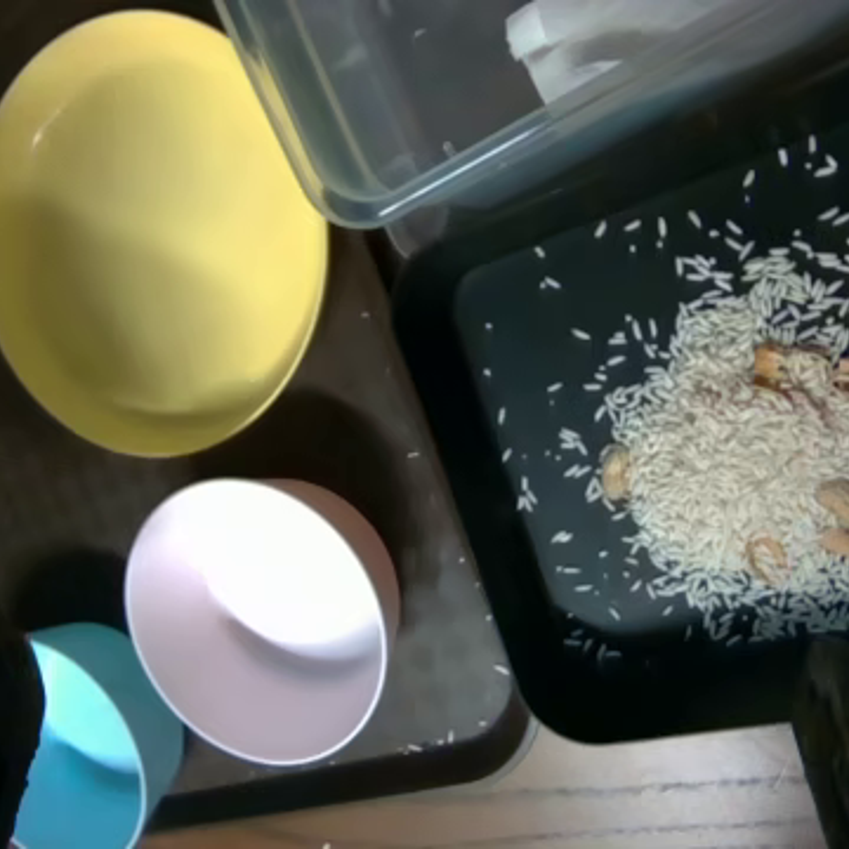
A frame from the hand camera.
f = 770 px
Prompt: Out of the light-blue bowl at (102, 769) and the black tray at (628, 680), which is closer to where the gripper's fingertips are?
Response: The black tray

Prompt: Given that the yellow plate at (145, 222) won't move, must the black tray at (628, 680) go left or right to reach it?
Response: Left

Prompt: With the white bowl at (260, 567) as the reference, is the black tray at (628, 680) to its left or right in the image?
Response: Right

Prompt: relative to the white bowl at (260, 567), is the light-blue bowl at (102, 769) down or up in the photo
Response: Down

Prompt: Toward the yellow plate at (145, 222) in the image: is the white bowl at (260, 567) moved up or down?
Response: Up

